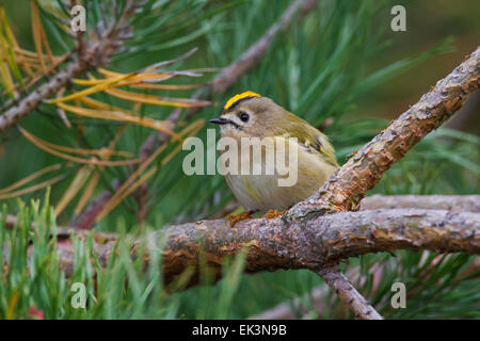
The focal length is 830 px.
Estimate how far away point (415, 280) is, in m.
0.305
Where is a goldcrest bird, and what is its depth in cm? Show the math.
Pixel: (280, 130)
Endpoints: (236, 95), (305, 198)
Apparent size = sqrt((305 - 236)^2 + (198 - 95)^2) = 124 px
True size ≈ 5.5 cm
Distance = focal length * true size / apparent size = 830 * 5.5 / 124 = 36.8 cm
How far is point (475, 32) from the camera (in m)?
0.476
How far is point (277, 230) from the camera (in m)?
0.262
